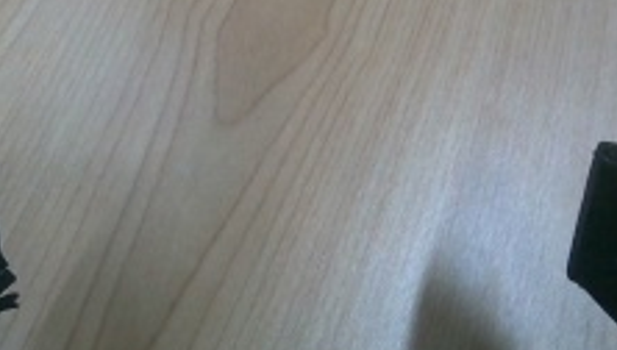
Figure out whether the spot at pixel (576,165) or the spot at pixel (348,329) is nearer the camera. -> the spot at pixel (348,329)
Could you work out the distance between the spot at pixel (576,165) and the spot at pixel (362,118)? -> 4.5 centimetres
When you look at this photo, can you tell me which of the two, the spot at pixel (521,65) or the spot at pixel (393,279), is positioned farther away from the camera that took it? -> the spot at pixel (521,65)
